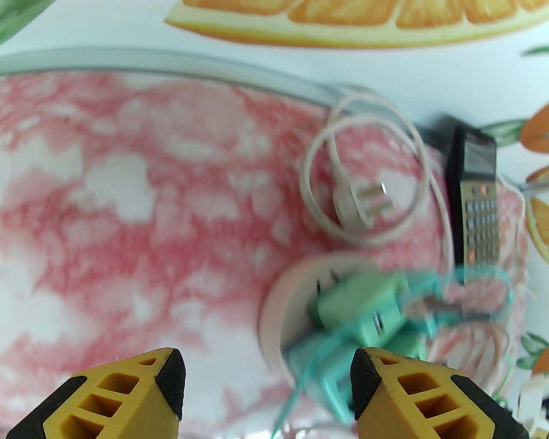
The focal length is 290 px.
When you look at this photo, can you tell me which of the two, the spot at (x=361, y=114) or the round white socket seen at (x=274, y=317), is positioned farther away from the camera that took it? Use a full sentence.
Given the spot at (x=361, y=114) and the round white socket seen at (x=274, y=317), the farther one from the lens is the spot at (x=361, y=114).
Find the distance between the loose white plug seen at (x=360, y=206) and the round white socket seen at (x=274, y=317). Roughly is fine. Use a full sentence.
In the real scene, the loose white plug seen at (x=360, y=206) and the round white socket seen at (x=274, y=317) are separated by 0.09 metres, point to point.
What's the distance from my viewpoint to the loose white plug seen at (x=360, y=206)? Roughly is fine. Use a full sentence.
Relative to the camera, the loose white plug seen at (x=360, y=206) sits at a depth of 0.19 metres.
which one closer to camera, the spot at (x=345, y=177) or the spot at (x=224, y=389)? Use a full sentence.
Between the spot at (x=345, y=177) and the spot at (x=224, y=389), the one that comes first in depth is the spot at (x=224, y=389).
The spot at (x=224, y=389) and the spot at (x=345, y=177): distance? Roughly is fine. Use a full sentence.
As the crow flies, the spot at (x=224, y=389) to the spot at (x=345, y=177) is 0.17 metres.
Am I right that the spot at (x=459, y=236) is closer to the camera than the spot at (x=134, y=290), or not?
no
